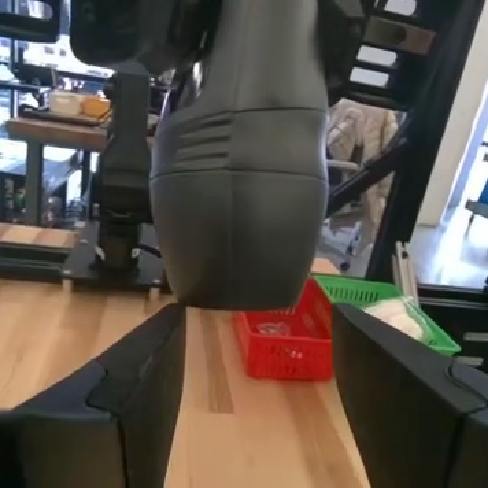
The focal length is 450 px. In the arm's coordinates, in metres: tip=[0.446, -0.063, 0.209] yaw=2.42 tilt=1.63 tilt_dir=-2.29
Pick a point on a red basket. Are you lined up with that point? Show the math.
Red basket: at (287, 357)
Spot straight below the gripper: (265, 322)
Gap right in the picture: about 0.076 m
Gap up in the picture: about 0.284 m, ignoring height (the point only appears below the landing spot because of the viewpoint)
Picture right, in the arm's axes = (cos(yaw), sin(yaw)) = (cos(2.42), sin(2.42)) = (-0.751, 0.661)
Picture up, in the arm's axes = (-sin(yaw), cos(yaw)) = (-0.661, -0.751)
Move = gap right * picture right + gap up * picture up = 0.076 * (-0.751, 0.661) + 0.284 * (-0.661, -0.751) = (-0.245, -0.163) m
Target = tip + move = (0.446, -0.063) + (-0.245, -0.163) = (0.201, -0.226) m
Length of the move = sqrt((-0.245)^2 + (-0.163)^2) = 0.294 m
Lined up (within 0.02 m)? 0.294 >= 0.02, so no
